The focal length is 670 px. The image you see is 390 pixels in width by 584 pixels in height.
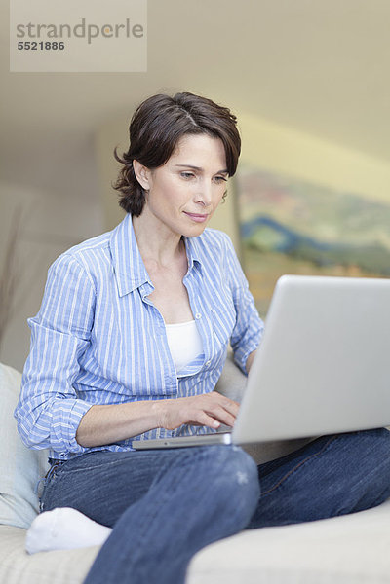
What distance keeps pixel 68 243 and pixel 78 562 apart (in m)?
5.69

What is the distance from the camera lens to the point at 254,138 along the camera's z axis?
4801 millimetres

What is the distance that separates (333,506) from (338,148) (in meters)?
4.25

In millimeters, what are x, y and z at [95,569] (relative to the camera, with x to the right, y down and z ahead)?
(-138, 385, 931)

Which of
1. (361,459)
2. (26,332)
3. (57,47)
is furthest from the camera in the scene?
(26,332)

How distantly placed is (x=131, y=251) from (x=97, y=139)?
12.5 ft

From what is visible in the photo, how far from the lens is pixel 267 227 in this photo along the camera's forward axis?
488 cm

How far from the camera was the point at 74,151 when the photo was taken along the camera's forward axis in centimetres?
557

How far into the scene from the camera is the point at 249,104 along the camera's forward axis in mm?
4629

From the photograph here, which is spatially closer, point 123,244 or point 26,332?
point 123,244

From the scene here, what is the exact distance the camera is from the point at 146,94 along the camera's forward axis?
4.48 metres

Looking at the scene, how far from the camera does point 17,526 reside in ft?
4.81

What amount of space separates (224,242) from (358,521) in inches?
34.4

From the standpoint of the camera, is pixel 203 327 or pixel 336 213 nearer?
pixel 203 327

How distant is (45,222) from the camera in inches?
250

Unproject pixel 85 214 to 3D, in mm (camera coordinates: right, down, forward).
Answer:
(-1089, -769, 6680)

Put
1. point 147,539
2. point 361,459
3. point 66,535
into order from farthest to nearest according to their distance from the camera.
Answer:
point 361,459 → point 66,535 → point 147,539

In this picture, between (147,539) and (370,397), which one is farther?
(370,397)

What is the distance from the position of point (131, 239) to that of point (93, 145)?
4045mm

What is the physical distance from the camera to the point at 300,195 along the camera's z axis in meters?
4.98

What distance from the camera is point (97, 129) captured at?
5098 millimetres

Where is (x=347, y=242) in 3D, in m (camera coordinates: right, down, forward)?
(1.18, -0.38, 5.19)

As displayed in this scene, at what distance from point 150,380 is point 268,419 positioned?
446 millimetres
